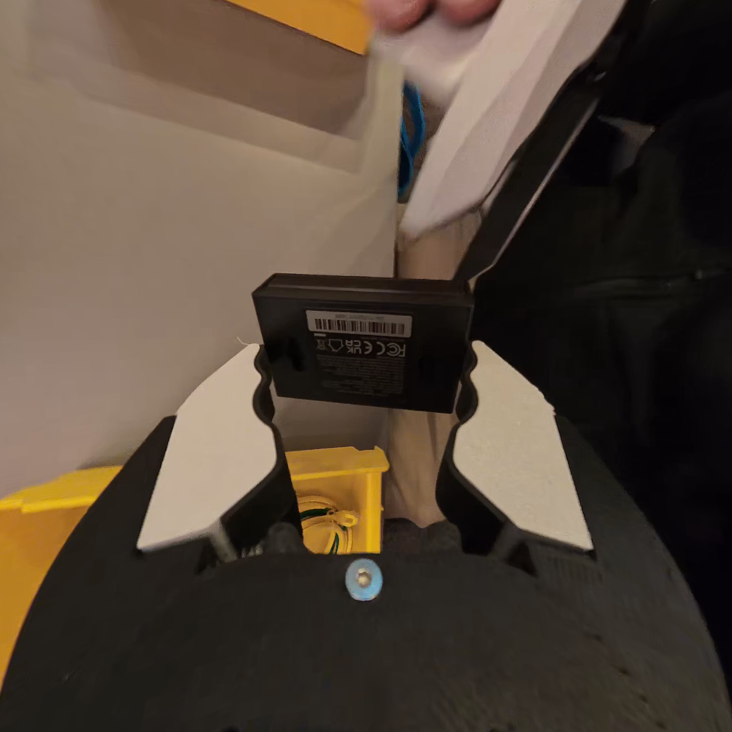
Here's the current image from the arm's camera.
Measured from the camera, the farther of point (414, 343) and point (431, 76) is point (414, 343).
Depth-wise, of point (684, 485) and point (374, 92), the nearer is point (684, 485).
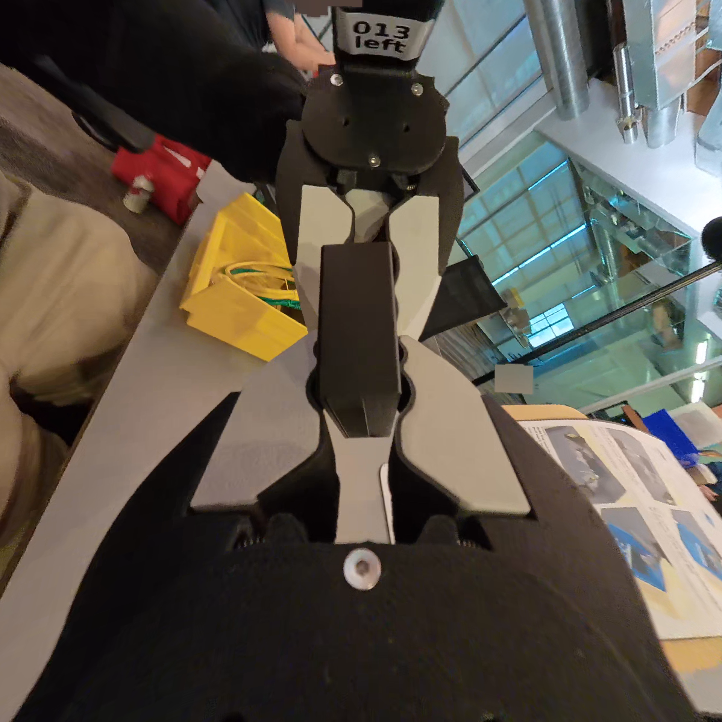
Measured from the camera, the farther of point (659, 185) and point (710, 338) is point (710, 338).
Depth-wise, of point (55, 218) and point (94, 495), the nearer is point (94, 495).
